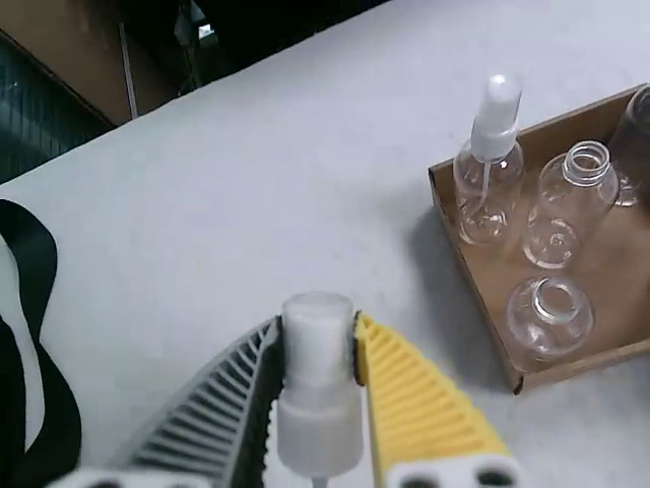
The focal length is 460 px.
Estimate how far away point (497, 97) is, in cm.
21.5
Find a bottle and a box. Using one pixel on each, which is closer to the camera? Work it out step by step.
Bottle: pixel (489, 163), depth ≈ 25.8 cm
Box: pixel (610, 268), depth ≈ 31.8 cm
Depths: 25.8 < 31.8
Closer to the camera: bottle
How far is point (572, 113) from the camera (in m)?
0.310
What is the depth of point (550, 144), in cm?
33.3
